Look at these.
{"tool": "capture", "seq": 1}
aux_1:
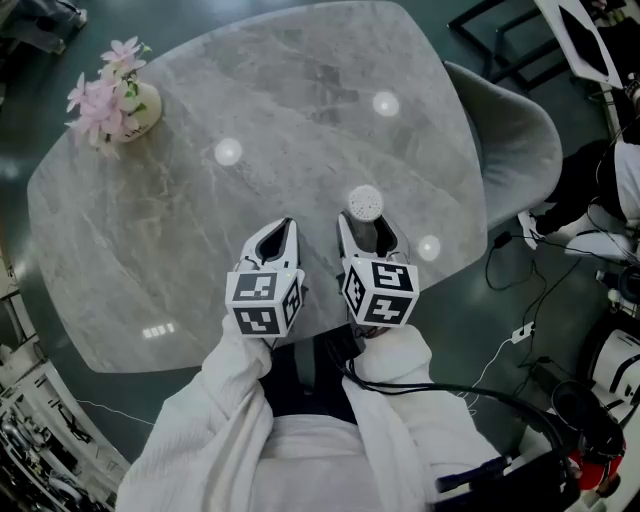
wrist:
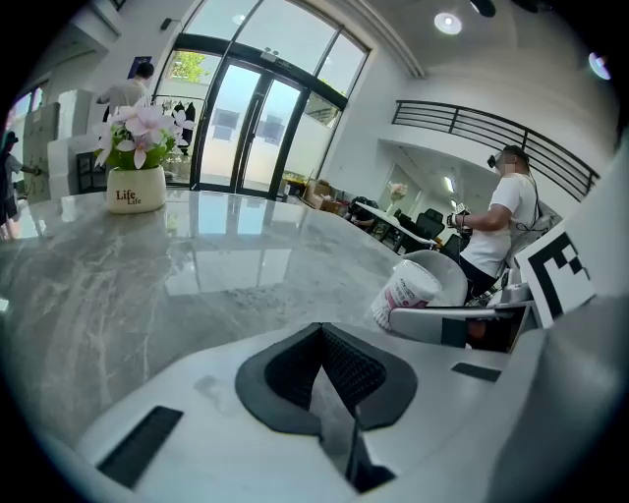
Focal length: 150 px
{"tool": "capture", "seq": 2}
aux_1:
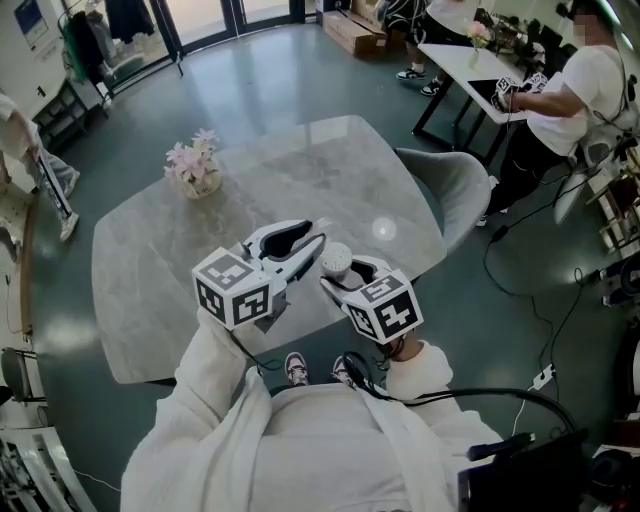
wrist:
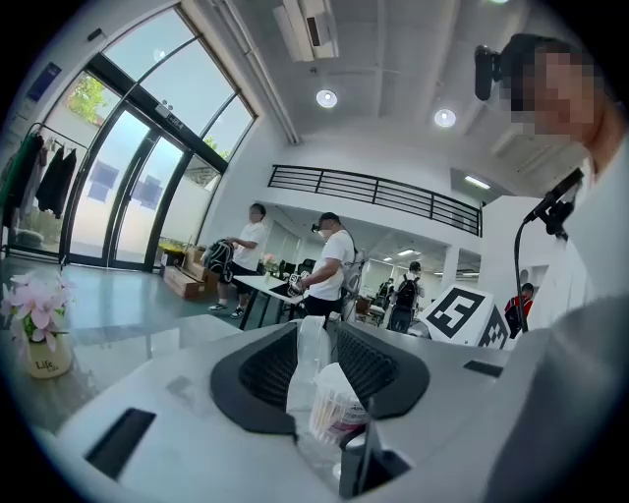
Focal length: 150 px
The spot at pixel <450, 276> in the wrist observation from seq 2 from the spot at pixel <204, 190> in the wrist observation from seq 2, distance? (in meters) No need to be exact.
5.8 m.

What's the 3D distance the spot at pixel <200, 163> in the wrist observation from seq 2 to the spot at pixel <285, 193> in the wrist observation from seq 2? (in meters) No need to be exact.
2.1 m.

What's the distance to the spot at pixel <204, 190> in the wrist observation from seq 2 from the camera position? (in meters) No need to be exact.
2.6 m.

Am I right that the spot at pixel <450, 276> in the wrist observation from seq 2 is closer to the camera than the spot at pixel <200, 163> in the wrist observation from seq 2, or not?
Nope.

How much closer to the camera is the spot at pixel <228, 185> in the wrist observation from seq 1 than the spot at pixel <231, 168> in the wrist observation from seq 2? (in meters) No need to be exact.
0.5 m.

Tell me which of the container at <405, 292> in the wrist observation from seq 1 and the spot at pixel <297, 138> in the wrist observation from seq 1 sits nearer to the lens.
The container at <405, 292> in the wrist observation from seq 1.

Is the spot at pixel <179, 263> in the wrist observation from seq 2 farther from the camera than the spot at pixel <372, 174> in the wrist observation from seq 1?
Nope.

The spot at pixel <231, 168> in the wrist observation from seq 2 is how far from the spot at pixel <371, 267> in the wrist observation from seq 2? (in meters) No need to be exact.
6.0 m.

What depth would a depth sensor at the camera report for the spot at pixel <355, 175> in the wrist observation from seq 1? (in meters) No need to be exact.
3.4 m.

